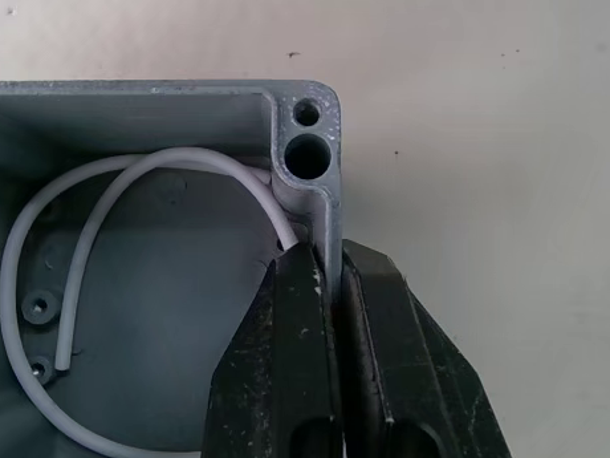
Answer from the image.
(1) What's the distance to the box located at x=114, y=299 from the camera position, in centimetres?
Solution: about 11.3 centimetres
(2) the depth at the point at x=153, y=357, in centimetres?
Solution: about 11.3 centimetres
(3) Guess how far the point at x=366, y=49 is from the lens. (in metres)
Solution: about 0.127 metres
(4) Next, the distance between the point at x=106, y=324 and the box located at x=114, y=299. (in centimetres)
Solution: about 0.6 centimetres
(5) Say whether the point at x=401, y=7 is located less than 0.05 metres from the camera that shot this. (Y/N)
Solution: N
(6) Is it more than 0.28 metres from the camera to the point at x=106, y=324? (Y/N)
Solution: N
